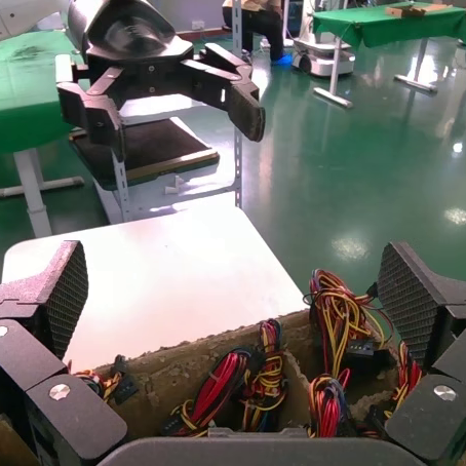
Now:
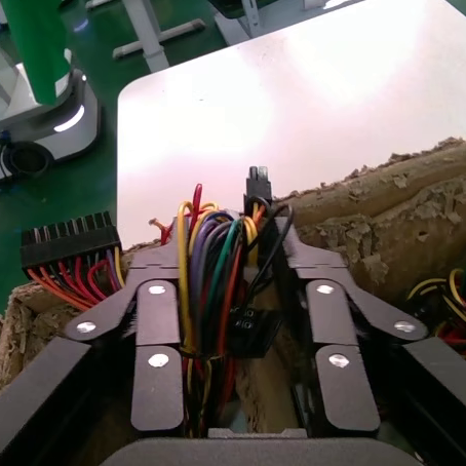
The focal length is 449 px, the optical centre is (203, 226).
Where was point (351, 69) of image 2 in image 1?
[184, 259]
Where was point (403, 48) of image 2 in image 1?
[219, 249]
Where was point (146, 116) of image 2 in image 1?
[27, 275]
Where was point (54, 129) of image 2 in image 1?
out of view
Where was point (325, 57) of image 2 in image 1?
[168, 248]
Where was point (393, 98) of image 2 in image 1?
[208, 284]
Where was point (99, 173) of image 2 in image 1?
out of view
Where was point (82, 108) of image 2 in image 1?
out of view
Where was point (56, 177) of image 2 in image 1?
out of view
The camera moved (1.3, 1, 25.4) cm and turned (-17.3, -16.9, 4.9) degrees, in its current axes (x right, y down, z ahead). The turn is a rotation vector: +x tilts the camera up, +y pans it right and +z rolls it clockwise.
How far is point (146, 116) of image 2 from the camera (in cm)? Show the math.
Same point in image 1: (27, 275)
Lens distortion: small
Corrected for the turn = (27, 275) rotated by (17.3, 16.9, -4.9) degrees = (166, 147)
Parallax in y = 147 - 116 = 31 px
Pixels from centre = 147 - 226 = -79 px
Depth = (focal length · move down - pixels from centre · move ahead) / parallax = (449 · 1 - (-79) · 25.4) / 31 = (449 - (-2006.6)) / 31 = 2455.6 / 31 = 79.2 cm
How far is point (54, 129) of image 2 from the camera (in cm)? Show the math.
Same point in image 1: out of view, so can't triangulate
Depth by eye ≈ 181.8 cm
